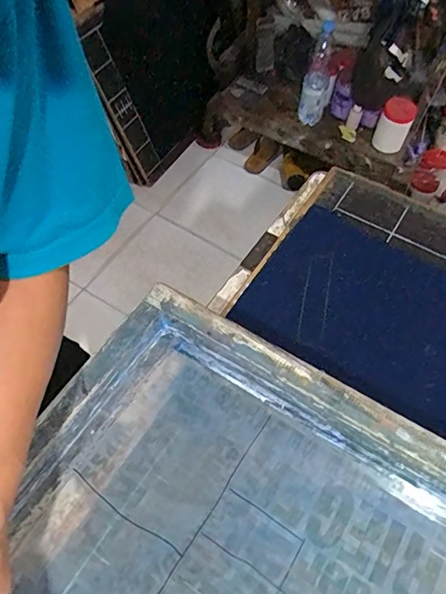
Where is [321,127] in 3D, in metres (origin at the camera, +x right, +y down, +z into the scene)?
(0.341, -0.587, 1.592)

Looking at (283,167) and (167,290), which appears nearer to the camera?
(167,290)

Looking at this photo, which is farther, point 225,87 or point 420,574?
point 225,87

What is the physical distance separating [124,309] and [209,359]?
951 millimetres

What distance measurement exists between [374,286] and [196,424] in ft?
1.097

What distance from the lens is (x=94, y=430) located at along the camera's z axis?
560 millimetres

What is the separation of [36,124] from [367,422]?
45.1 centimetres

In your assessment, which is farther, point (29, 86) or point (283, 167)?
point (283, 167)

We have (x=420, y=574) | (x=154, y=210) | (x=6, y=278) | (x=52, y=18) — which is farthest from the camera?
(x=154, y=210)

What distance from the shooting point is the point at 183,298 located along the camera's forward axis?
0.612 metres

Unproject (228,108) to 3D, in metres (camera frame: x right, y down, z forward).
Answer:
(0.019, -0.729, 1.777)

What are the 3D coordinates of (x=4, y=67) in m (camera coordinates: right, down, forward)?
(-0.116, -0.122, 0.245)

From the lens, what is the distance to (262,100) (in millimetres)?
1764

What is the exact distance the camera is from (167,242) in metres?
1.654

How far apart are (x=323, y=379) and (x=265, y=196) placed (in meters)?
1.330

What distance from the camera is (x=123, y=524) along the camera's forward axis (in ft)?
1.667

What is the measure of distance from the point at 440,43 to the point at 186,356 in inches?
50.83

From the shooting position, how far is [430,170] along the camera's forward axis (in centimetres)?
169.3

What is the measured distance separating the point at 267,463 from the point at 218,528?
9.0cm

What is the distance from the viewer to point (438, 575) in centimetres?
48.3

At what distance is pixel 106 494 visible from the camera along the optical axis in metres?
0.525

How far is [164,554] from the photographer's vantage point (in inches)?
19.35

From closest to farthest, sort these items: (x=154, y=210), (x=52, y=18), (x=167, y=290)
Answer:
(x=52, y=18)
(x=167, y=290)
(x=154, y=210)
